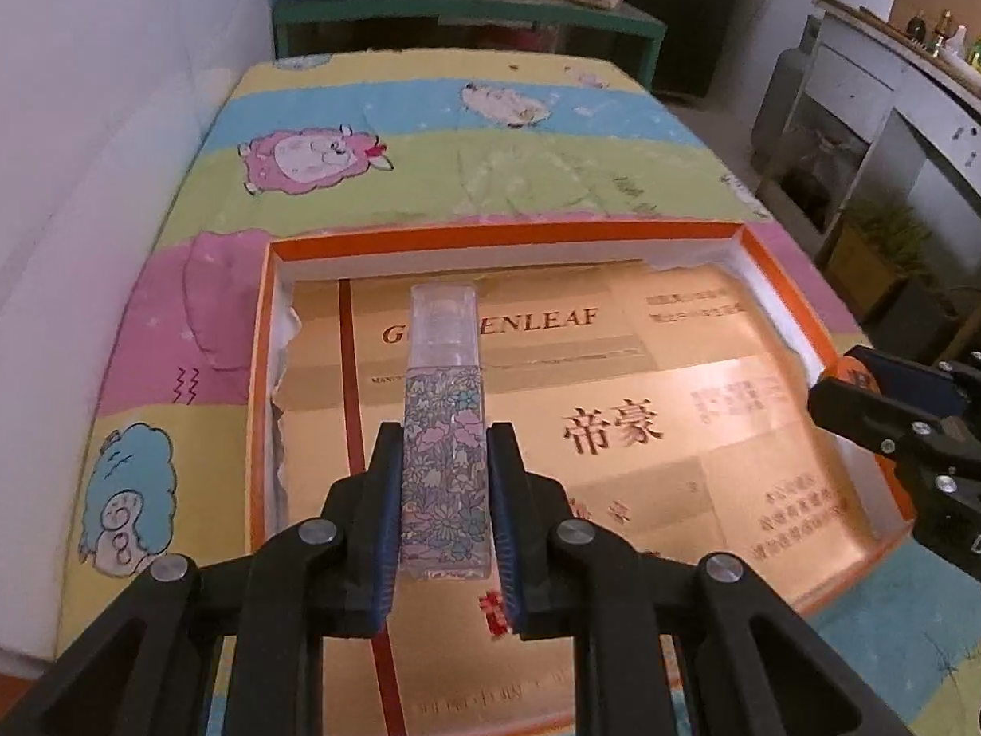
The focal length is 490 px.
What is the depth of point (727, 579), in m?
0.061
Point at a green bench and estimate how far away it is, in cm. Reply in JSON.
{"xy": [468, 4], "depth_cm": 80.2}
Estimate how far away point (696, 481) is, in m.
0.193
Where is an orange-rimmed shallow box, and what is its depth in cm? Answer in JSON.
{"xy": [503, 234], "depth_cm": 26.2}
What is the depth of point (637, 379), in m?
0.230
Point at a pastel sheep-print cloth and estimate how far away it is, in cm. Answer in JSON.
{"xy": [455, 137], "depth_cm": 39.4}
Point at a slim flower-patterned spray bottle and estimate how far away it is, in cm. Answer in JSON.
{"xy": [443, 456], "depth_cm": 11.0}
